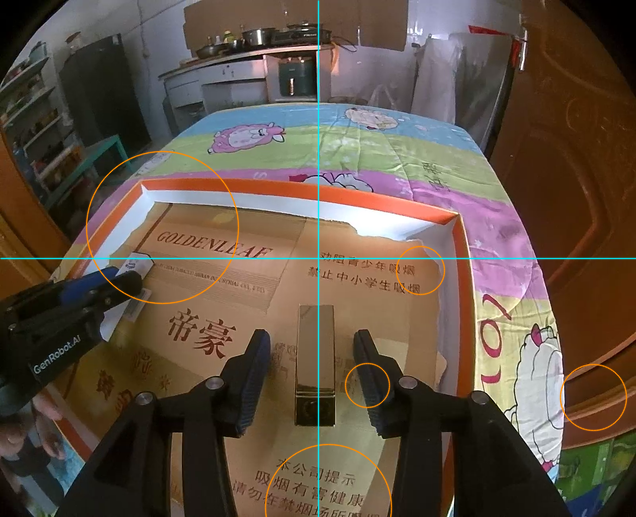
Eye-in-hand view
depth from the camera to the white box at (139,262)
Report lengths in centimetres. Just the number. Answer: 15.6
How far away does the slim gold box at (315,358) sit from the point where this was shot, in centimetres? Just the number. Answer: 10.8
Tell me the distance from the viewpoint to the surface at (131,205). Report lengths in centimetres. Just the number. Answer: 19.5
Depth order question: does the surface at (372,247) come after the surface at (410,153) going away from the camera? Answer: no
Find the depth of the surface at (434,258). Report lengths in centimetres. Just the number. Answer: 15.7
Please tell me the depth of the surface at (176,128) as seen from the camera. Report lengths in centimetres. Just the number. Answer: 156.8
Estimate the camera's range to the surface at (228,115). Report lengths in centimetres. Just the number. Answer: 39.1
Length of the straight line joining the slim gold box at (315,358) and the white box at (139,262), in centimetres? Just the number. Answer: 15.3
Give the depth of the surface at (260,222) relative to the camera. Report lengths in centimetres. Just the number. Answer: 18.9
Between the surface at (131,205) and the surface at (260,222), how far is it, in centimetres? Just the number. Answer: 14.9
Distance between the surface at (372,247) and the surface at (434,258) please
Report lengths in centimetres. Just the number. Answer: 4.6
